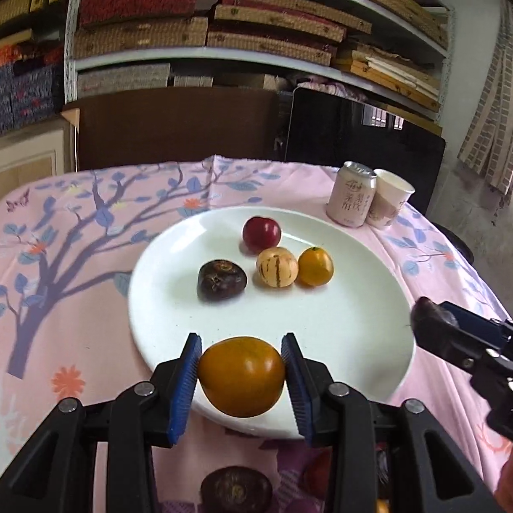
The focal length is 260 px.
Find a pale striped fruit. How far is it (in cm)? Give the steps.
Pixel: (277, 267)
Edge pixels: (255, 267), (298, 267)
Span in pixels = 298 − 255 = 43 px
Actual span ≈ 3.9 cm
Distance from the camera = focal length × actual span ÷ span in pixels = 260 × 3.9 ÷ 43 = 23.6 cm
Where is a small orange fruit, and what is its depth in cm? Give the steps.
Pixel: (315, 265)
Edge pixels: (314, 287), (317, 247)
Span in pixels = √((317 − 314)² + (287 − 247)²) = 40 px
Actual span ≈ 4.0 cm
Distance from the camera = focal length × actual span ÷ span in pixels = 260 × 4.0 ÷ 40 = 26.0 cm
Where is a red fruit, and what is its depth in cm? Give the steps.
Pixel: (261, 234)
Edge pixels: (242, 241), (278, 225)
Span in pixels = √((278 − 242)² + (241 − 225)²) = 39 px
Actual span ≈ 4.2 cm
Distance from the camera = focal length × actual span ÷ span in pixels = 260 × 4.2 ÷ 39 = 28.0 cm
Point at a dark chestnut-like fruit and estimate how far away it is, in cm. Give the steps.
Pixel: (221, 279)
Edge pixels: (197, 279), (246, 282)
Span in pixels = √((246 − 197)² + (282 − 279)²) = 49 px
Actual span ≈ 4.3 cm
Distance from the camera = focal length × actual span ÷ span in pixels = 260 × 4.3 ÷ 49 = 22.8 cm
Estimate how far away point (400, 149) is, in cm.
99.2
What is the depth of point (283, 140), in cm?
97.9
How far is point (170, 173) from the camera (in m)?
0.42
